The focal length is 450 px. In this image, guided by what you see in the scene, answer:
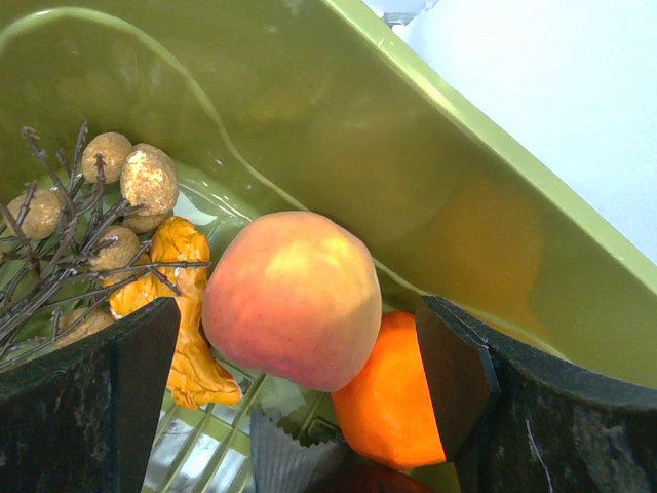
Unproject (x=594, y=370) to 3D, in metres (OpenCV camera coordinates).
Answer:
(0.100, 0.047, 0.168)

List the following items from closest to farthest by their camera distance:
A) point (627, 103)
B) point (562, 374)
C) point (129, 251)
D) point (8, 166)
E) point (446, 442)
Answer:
1. point (562, 374)
2. point (446, 442)
3. point (8, 166)
4. point (129, 251)
5. point (627, 103)

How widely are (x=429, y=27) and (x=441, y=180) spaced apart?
224mm

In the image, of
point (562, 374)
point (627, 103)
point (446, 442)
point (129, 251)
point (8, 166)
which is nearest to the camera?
point (562, 374)

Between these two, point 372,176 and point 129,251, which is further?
point 129,251

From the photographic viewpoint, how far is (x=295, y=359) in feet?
0.517

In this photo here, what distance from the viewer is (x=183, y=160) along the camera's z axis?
20.7 cm

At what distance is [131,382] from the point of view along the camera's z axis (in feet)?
0.352

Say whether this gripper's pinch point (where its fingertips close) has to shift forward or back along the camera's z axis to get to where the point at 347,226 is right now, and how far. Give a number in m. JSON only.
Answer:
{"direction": "forward", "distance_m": 0.048}

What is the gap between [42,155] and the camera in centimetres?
14.7

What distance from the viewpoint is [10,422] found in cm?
6.4

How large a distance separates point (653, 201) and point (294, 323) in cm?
17.1

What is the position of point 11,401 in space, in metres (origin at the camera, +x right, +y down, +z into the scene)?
(-0.048, 0.024, 0.066)

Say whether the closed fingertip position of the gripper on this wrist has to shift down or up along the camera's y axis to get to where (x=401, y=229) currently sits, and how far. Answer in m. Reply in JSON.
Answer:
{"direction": "up", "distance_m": 0.026}

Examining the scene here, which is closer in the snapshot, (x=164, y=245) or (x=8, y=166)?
(x=8, y=166)

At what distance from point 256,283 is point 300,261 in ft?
0.058

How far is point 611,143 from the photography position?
0.214 meters

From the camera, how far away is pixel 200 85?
14.8 cm

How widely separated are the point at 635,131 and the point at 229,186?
190 millimetres

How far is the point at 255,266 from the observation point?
161 mm

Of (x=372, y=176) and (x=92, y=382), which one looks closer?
(x=92, y=382)

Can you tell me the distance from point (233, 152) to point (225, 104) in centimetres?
3.3

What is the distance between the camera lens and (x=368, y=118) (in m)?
0.126

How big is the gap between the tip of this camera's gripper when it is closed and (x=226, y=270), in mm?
35

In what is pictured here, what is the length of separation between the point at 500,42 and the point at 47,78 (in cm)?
23.6

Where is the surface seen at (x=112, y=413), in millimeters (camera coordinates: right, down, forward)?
(-48, 37, 97)

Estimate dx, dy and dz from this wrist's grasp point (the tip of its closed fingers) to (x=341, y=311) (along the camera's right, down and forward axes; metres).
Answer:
(0.015, 0.004, 0.014)
